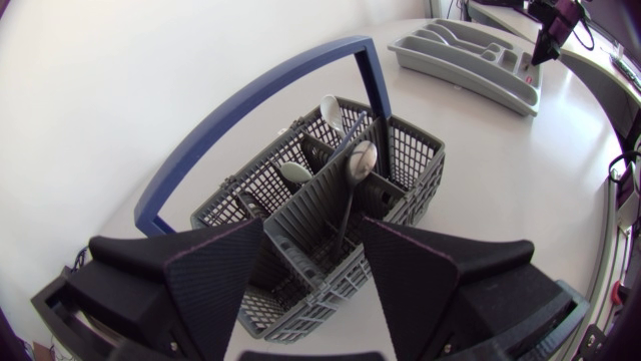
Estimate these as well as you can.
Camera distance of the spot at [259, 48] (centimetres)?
About 60.4 cm.

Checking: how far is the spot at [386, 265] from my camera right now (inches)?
The spot at [386, 265] sits about 3.1 in away.

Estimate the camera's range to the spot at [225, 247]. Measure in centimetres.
I'd estimate 6.7 cm.

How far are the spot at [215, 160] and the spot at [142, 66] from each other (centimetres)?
33.0 cm or so.

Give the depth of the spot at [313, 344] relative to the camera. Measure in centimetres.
It's about 19.6 cm away.

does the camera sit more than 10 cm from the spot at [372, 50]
Yep.

